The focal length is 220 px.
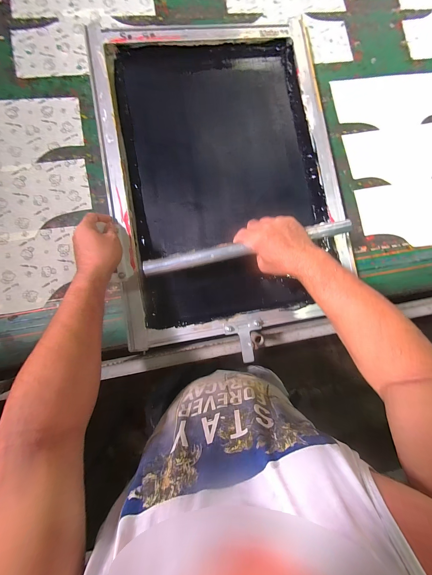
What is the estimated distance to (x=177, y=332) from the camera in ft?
1.584

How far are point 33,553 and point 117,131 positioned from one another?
66.3cm

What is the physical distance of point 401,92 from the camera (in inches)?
23.32

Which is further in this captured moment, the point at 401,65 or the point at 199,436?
the point at 401,65

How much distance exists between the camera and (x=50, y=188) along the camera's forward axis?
0.513 m

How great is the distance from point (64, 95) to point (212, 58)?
14.63 inches

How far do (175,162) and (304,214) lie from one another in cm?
33.7

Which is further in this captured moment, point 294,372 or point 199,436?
point 294,372

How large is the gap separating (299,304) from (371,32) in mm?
806

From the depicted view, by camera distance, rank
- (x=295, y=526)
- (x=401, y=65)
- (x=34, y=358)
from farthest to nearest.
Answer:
(x=401, y=65) → (x=34, y=358) → (x=295, y=526)

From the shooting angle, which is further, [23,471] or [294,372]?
[294,372]

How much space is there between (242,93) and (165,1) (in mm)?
312

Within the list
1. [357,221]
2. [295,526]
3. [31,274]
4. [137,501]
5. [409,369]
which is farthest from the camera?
[357,221]

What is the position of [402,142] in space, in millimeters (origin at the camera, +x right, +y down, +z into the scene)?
(517, -401, 593)

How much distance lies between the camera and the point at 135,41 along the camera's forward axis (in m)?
0.529

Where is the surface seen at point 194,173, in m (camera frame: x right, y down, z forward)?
(-0.050, -0.277, 0.540)

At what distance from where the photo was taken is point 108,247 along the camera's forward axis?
406 millimetres

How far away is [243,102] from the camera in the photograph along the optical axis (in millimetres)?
561

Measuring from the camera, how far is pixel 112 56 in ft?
1.802

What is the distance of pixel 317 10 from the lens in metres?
0.606

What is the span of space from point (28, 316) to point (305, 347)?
721mm

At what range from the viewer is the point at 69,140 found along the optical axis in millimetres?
523

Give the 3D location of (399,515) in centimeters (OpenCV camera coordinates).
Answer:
(13.5, 16.7, 16.3)
